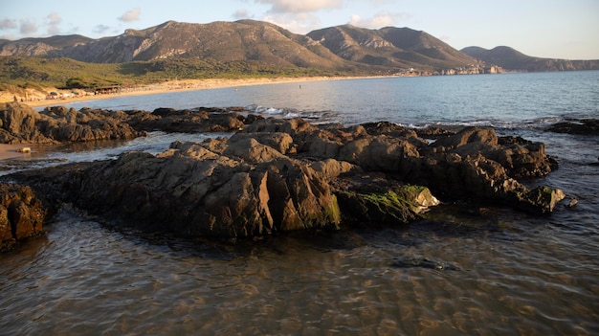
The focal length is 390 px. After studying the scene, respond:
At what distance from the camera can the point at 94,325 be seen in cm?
795

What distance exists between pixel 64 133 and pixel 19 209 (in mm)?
25755

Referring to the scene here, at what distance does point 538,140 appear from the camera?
30.2 meters

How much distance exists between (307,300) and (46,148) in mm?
30697

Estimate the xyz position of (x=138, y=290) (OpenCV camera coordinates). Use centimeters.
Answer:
(-385, 293, 929)

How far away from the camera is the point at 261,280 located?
963 centimetres

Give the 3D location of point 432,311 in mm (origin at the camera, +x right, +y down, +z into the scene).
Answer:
(2813, 3024, 8188)

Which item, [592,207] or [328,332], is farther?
[592,207]

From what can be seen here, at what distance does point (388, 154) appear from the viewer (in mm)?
18281

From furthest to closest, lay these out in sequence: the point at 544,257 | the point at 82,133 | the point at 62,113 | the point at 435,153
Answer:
the point at 62,113, the point at 82,133, the point at 435,153, the point at 544,257

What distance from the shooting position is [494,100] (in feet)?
228

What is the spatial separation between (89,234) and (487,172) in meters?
15.2

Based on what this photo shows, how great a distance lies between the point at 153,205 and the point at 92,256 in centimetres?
302

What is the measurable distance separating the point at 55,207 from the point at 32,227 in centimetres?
231

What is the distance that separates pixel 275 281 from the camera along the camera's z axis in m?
9.52

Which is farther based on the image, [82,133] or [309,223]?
[82,133]

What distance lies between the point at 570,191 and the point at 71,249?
1899 cm

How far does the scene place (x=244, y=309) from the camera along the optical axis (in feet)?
27.5

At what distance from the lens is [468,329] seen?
756 cm

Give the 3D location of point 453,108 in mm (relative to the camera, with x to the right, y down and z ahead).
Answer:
(22974, -8875, 58125)

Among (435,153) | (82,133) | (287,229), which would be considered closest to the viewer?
(287,229)

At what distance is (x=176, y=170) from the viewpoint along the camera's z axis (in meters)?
14.8
